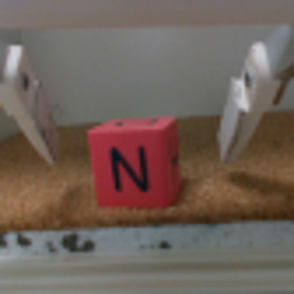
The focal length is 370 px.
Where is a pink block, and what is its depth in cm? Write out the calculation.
Location: (134, 166)
Endpoints: (132, 122), (137, 206)
Apparent size = √((137 - 132)² + (206 - 122)²) = 84 px
Actual size ≈ 3.5 cm
Depth = focal length · actual size / apparent size = 370 · 3.5 / 84 = 15.4 cm
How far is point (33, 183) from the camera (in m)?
0.20
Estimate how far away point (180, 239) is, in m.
0.14
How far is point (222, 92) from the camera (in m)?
0.42
